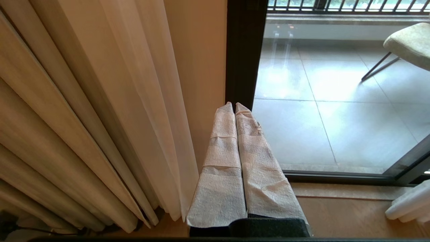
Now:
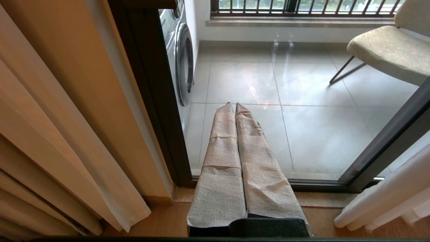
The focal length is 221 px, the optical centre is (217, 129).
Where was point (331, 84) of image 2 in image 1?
[363, 81]
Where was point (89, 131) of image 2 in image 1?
[183, 119]
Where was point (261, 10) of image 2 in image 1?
[292, 8]
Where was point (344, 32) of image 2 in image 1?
[373, 30]
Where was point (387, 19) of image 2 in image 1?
[418, 17]
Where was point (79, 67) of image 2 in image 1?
[190, 54]
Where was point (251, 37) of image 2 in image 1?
[280, 34]
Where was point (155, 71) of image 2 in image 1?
[246, 61]
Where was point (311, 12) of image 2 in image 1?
[341, 9]
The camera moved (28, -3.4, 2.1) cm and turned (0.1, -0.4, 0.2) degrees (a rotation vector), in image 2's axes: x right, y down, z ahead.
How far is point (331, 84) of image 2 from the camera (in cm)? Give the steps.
In image 1: (363, 81)
Lens distortion: small
Corrected for the turn = (363, 81) rotated by (-0.1, 0.4, -0.2) degrees = (365, 81)
Disparity in x = 365 - 331 = 34 px
Pixels from centre = 365 - 217 = 148 px
Depth = (focal length * move right - pixels from centre * move ahead) / disparity = (221 * 28 - 148 * 2.1) / 34 = (6188 - 310.8) / 34 = 5877.2 / 34 = 172.9 cm
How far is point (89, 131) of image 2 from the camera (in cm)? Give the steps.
In image 1: (183, 119)
Lens distortion: small
Corrected for the turn = (183, 119) rotated by (-0.1, 0.4, -0.2) degrees = (185, 120)
Disparity in x = 185 - 89 = 96 px
Pixels from centre = 185 - 217 = -32 px
Depth = (focal length * move right - pixels from centre * move ahead) / disparity = (221 * 28 - (-32) * 2.1) / 96 = (6188 - (-67.2)) / 96 = 6255.2 / 96 = 65.2 cm
